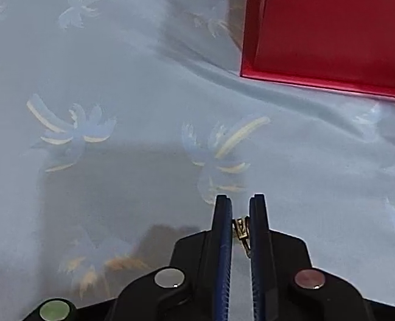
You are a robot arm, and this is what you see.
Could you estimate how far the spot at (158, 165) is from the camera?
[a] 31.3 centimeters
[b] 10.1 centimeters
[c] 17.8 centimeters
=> c
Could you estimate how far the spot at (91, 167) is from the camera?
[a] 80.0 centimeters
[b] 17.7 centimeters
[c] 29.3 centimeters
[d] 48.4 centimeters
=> b
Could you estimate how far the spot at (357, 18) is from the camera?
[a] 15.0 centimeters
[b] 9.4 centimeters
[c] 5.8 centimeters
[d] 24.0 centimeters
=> a
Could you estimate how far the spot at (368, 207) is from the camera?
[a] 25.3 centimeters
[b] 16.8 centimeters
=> b
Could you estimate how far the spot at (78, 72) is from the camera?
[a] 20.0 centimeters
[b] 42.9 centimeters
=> a
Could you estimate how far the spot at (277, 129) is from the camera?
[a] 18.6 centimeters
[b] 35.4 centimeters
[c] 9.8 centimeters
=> a
